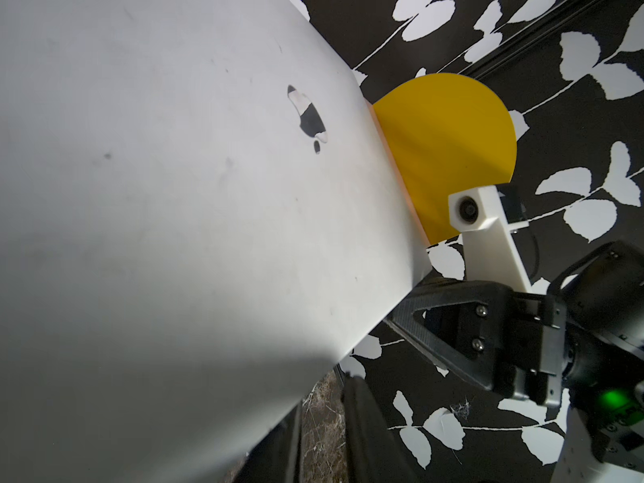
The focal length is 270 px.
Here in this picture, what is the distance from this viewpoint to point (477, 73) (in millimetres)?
587

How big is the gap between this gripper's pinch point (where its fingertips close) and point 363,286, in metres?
0.045

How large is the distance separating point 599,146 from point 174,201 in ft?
2.424

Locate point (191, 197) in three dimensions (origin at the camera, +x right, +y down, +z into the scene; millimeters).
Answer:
(-31, -10, 64)

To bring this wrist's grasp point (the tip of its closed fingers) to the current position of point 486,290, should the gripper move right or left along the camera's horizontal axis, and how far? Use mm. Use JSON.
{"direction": "right", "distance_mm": 108}

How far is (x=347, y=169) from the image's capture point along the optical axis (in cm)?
16.7

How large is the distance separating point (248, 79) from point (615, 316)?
26.6 centimetres

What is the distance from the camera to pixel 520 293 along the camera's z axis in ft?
0.615

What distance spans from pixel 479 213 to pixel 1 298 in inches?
9.27

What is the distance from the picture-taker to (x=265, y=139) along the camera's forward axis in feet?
0.330

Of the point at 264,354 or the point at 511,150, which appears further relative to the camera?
the point at 511,150

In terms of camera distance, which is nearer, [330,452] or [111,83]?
[111,83]

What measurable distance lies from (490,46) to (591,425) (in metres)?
0.618

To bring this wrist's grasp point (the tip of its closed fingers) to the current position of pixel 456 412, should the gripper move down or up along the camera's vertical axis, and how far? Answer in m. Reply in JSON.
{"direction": "down", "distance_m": 0.356}

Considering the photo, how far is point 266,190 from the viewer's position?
0.294ft

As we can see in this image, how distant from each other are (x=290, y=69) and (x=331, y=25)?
274 millimetres

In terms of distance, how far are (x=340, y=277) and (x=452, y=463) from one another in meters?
0.858

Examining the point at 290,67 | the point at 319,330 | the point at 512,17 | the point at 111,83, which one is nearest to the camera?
the point at 111,83

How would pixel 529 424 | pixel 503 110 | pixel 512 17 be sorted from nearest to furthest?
pixel 503 110 < pixel 512 17 < pixel 529 424

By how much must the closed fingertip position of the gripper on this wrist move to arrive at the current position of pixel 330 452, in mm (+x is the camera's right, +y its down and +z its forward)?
(19, 406, 538)

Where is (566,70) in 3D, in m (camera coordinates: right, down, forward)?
(0.483, -0.315, 0.522)

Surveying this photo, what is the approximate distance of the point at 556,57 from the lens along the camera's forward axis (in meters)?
0.529

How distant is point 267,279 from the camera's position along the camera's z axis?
0.078 metres

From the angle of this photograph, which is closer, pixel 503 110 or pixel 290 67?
pixel 290 67

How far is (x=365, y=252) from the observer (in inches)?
5.52

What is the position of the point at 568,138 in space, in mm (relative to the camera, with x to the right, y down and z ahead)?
(492, -192, 531)

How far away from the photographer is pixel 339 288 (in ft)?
0.353
